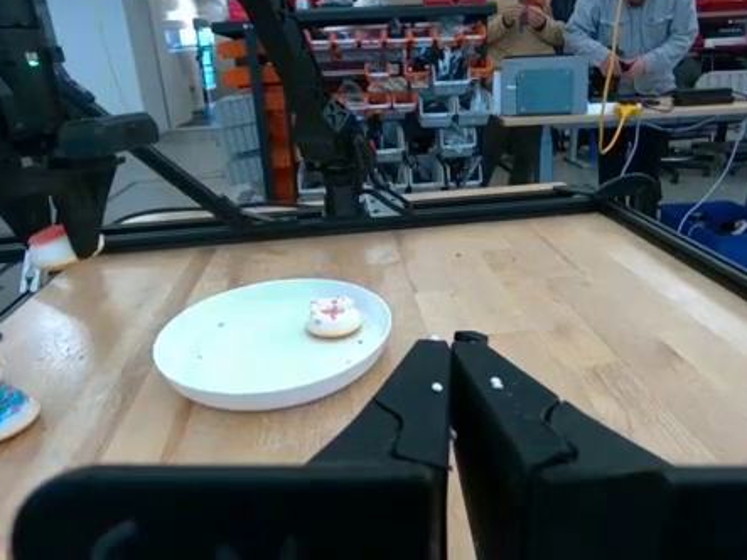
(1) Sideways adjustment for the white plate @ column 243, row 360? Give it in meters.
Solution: left 0.136
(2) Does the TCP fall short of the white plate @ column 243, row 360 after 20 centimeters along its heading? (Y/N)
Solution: Y.
